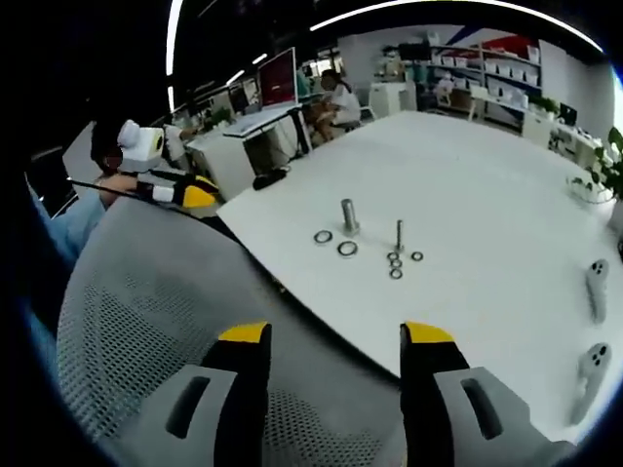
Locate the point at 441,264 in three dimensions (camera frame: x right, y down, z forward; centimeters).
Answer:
(19.8, 4.8, 26.9)

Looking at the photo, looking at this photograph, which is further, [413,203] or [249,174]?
[249,174]

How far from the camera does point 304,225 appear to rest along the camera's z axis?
0.43 metres

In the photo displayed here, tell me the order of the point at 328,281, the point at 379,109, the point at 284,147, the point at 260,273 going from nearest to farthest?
1. the point at 328,281
2. the point at 260,273
3. the point at 284,147
4. the point at 379,109

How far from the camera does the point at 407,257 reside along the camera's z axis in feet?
0.98

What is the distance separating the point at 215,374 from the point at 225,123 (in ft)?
12.29

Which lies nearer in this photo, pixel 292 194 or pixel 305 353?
pixel 305 353

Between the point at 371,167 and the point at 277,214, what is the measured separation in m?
0.29

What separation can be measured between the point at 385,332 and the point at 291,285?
16.5cm

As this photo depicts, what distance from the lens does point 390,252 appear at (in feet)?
1.03

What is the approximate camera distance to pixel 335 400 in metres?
0.18

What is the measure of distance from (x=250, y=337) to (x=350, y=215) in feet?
0.94

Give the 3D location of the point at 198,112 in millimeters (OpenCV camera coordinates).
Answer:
(-2980, -3089, 4061)

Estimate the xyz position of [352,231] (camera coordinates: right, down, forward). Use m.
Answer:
(0.074, -0.004, 0.367)

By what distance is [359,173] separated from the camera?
1.757 ft

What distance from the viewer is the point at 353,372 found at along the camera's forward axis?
0.666 ft

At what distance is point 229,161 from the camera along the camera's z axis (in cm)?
217.1

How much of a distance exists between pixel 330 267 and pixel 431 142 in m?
0.61

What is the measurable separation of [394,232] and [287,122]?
2293 mm

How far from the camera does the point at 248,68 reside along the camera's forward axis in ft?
13.39

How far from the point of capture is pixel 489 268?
0.23 meters

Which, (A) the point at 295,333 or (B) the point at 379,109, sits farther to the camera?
(B) the point at 379,109

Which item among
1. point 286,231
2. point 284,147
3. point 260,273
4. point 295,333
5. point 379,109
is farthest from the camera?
point 379,109
